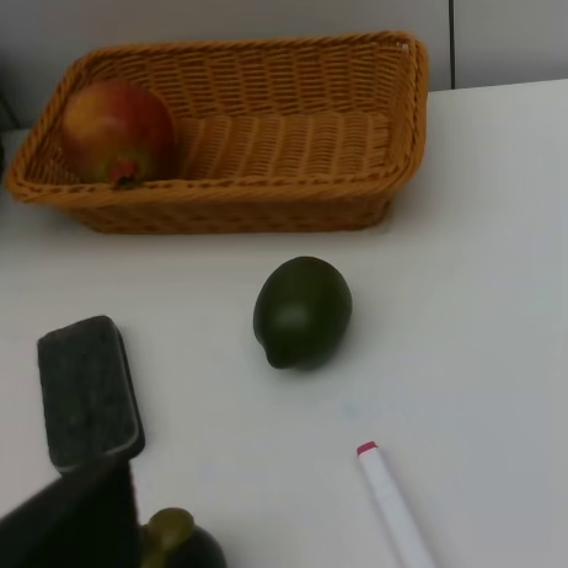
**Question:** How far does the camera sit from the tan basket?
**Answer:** Maybe 64.8 cm.

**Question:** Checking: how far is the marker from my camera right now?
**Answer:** Estimated at 37.0 cm.

